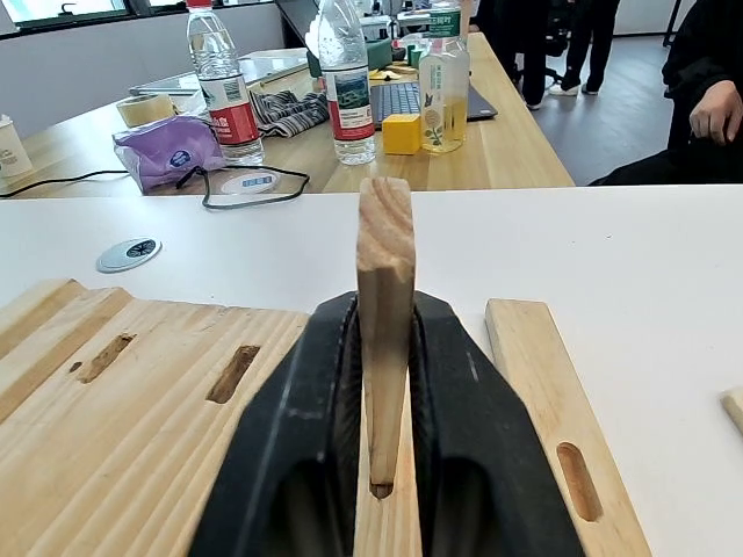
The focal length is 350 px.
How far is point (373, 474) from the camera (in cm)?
12.3
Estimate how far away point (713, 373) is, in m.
0.191
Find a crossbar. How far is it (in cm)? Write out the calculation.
Position in the image: (383, 261)
Opposite edges: (361, 337), (409, 337)
Size in the image = 409 − 361 = 48 px
Actual size ≈ 1.1 cm
Depth = focal length × actual size / size in the image = 350 × 1.1 / 48 = 8.0 cm
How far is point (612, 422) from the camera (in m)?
0.177
